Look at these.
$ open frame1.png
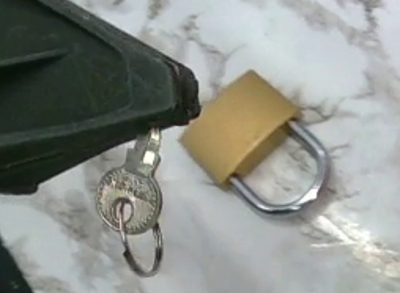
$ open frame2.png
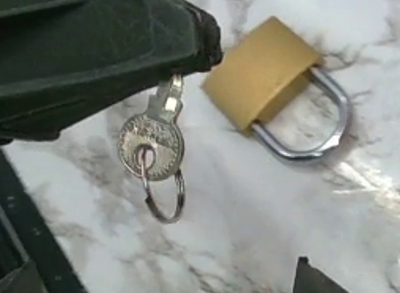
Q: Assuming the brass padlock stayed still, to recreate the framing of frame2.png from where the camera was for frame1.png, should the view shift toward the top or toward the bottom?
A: Toward the bottom
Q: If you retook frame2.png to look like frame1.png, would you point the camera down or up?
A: Up
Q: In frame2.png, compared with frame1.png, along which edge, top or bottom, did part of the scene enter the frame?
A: Bottom
